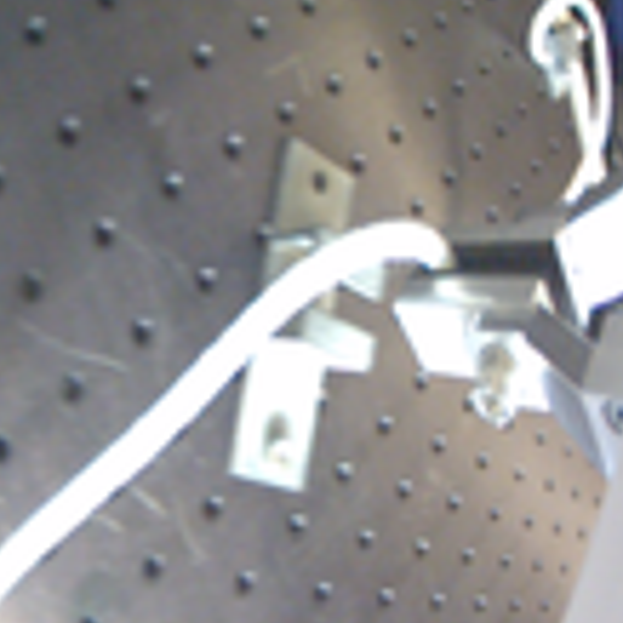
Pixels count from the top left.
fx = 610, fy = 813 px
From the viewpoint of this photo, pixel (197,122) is 19 centimeters away.
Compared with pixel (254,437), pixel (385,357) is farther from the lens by 4 centimeters.
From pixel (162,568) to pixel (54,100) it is 11 centimeters.
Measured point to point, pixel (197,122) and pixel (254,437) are 8 centimeters apart.
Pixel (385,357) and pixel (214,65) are 11 centimeters apart.
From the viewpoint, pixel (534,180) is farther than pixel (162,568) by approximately 13 centimeters.
